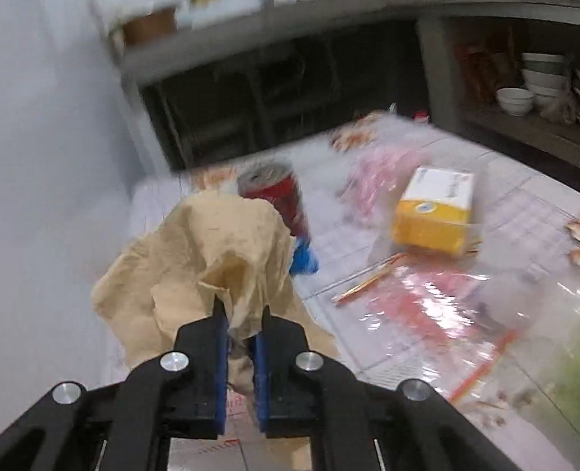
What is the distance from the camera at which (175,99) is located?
1380 mm

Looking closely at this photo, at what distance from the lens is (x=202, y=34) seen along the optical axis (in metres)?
0.926

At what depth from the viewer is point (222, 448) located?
203mm

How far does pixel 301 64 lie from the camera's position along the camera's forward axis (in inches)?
52.87

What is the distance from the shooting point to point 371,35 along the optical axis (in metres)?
1.334

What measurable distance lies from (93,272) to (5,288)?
0.610ft

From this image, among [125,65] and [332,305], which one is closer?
[332,305]

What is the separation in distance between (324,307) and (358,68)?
139.9 centimetres

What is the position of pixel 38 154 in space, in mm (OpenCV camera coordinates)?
(-296, -94, 321)

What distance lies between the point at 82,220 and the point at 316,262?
1.044 ft

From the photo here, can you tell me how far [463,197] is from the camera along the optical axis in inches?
12.94

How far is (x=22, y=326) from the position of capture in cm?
21.4

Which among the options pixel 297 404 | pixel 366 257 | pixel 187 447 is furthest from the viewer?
pixel 366 257

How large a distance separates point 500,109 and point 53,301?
46.08 inches

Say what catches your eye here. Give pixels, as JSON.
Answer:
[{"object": "crumpled tan paper napkin", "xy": [200, 262]}]

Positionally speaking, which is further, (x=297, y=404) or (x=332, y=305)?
(x=332, y=305)

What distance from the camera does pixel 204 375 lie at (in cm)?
8.1

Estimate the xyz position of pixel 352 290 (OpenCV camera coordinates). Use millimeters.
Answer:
(58, 51, 316)
